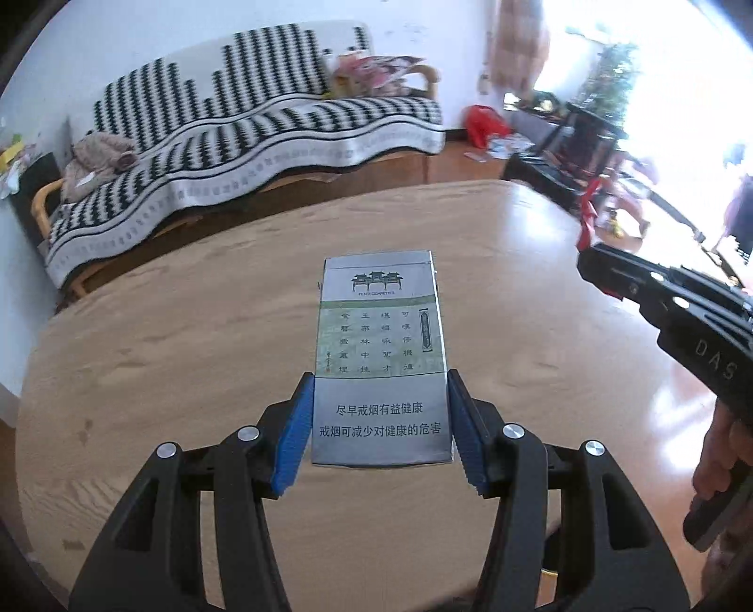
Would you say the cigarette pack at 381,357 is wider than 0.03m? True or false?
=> True
